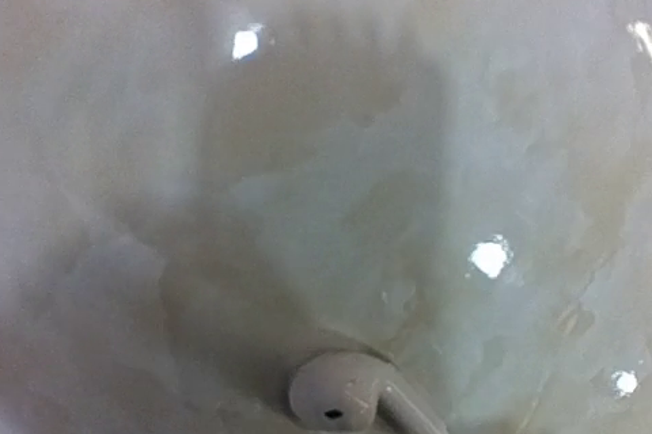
Prompt: How wide is the small white stemmed plastic earbud, so I know how far to open the claw? Reply in plain English.
Response: 14 millimeters or so.

Prompt: What distance is the small white stemmed plastic earbud from the camera at? Reply in plain English.
Response: Somewhere near 77 millimeters.

Prompt: I want to know how far the glossy cream marbled tabletop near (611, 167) is from the camera. Reply in plain English.
Response: Close to 82 millimeters.

